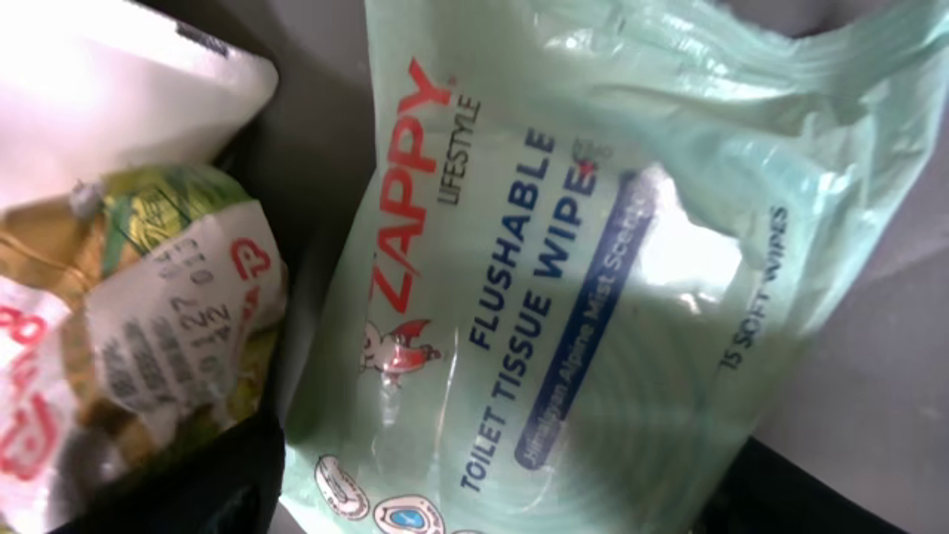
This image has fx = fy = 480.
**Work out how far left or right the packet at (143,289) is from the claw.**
Maybe 1.6 inches left.

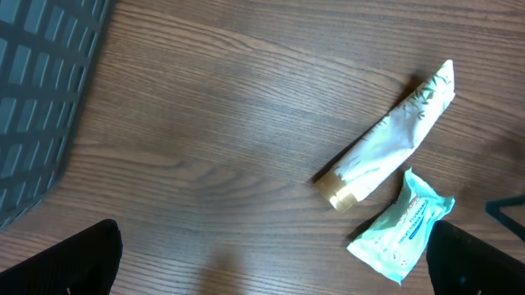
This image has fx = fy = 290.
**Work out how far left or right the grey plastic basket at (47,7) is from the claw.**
Maybe 6.5 inches left.

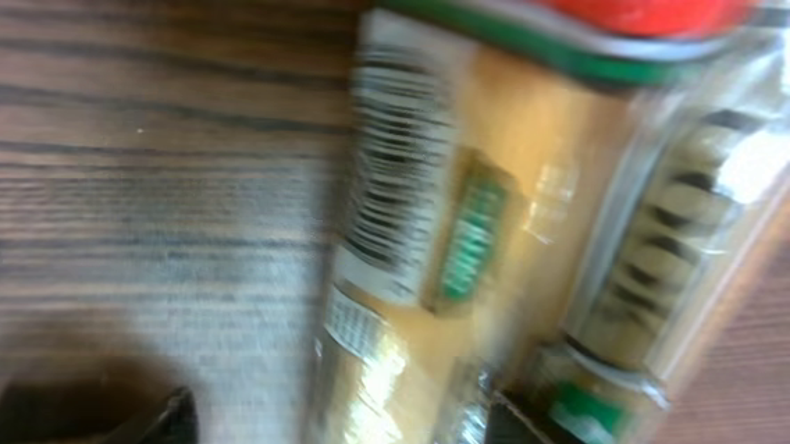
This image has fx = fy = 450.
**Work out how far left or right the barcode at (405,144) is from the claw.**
Maybe 0.5 inches right.

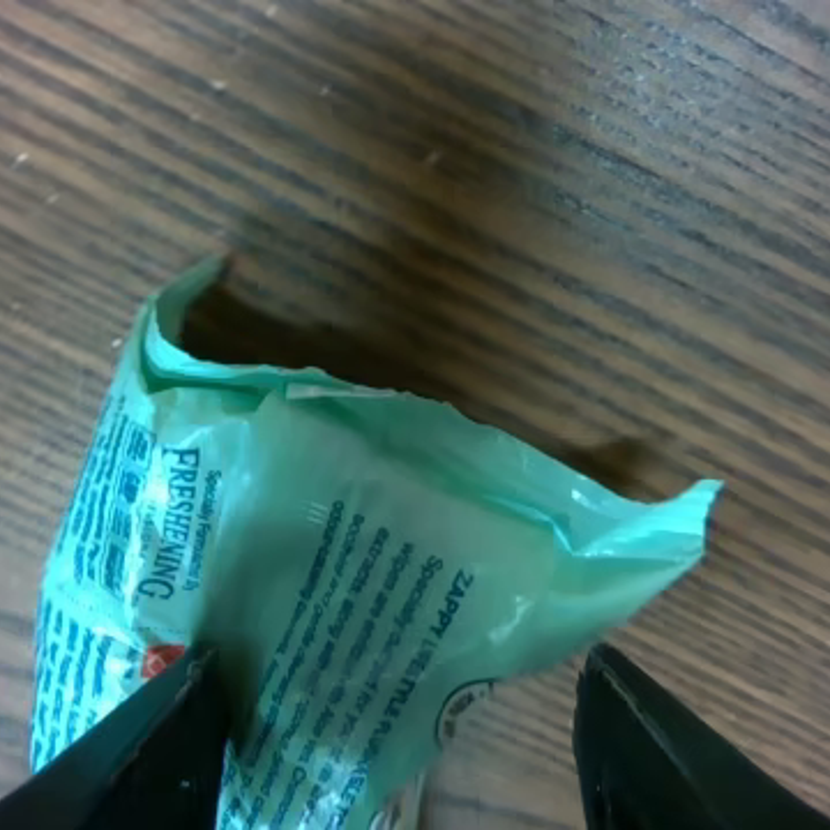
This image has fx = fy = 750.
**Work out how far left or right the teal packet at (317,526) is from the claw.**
Maybe 0.4 inches left.

